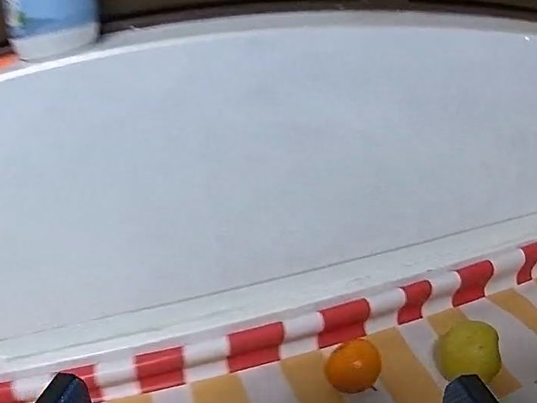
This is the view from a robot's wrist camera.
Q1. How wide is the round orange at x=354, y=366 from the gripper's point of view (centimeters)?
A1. The round orange at x=354, y=366: about 4.2 cm.

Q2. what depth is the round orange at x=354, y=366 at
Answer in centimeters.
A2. 31.9 cm or so.

